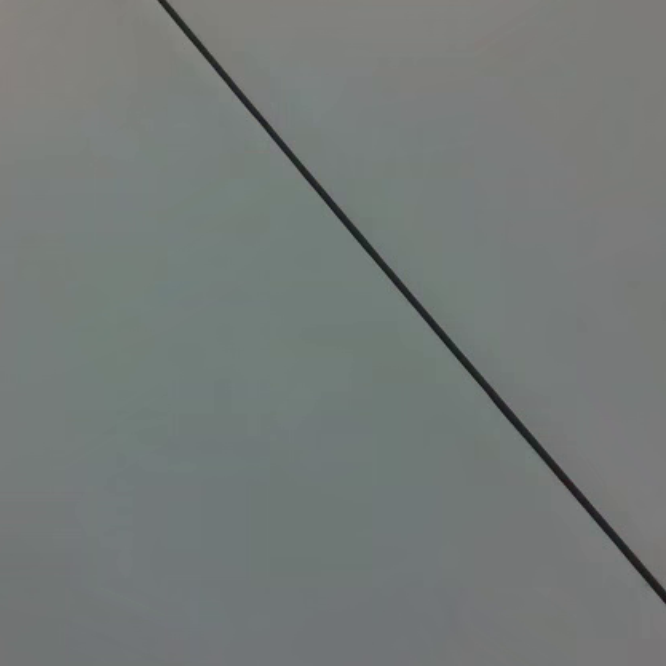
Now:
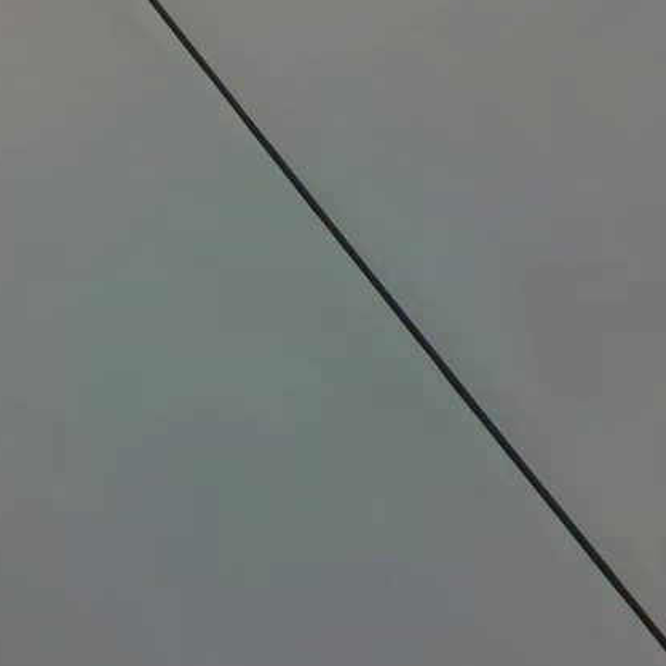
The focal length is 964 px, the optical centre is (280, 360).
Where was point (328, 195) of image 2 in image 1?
[377, 233]
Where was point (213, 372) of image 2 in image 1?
[271, 406]
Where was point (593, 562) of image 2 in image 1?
[647, 585]
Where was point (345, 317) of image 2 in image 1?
[397, 349]
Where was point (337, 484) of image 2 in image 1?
[395, 512]
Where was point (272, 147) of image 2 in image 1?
[322, 188]
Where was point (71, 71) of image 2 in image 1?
[128, 121]
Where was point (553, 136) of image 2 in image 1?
[595, 170]
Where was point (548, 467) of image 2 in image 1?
[600, 492]
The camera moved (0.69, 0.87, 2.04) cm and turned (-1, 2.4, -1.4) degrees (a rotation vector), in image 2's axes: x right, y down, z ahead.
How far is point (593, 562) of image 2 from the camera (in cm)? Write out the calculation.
In image 1: (647, 585)
Lens distortion: small
Without the rotation = (647, 585) rotated by (1, -2.4, 1.4) degrees = (595, 572)
Shift in y = 572 - 562 = 10 px
Pixels from centre = 572 - 360 = 212 px
Depth = (focal length * move down - pixels from centre * move ahead) / shift = (964 * 0.87 - 212 * 2.04) / 10 = (838.68 - 432.48) / 10 = 406.2 / 10 = 40.6 cm
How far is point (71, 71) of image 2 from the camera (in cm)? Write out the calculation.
In image 1: (128, 121)
Lens distortion: small
Without the rotation = (128, 121) rotated by (1, -2.4, 1.4) degrees = (92, 97)
Shift in y = 97 - 71 = 26 px
Pixels from centre = 97 - 360 = -263 px
Depth = (focal length * move down - pixels from centre * move ahead) / shift = (964 * 0.87 - (-263) * 2.04) / 26 = (838.68 - (-536.52)) / 26 = 1375.2 / 26 = 52.9 cm
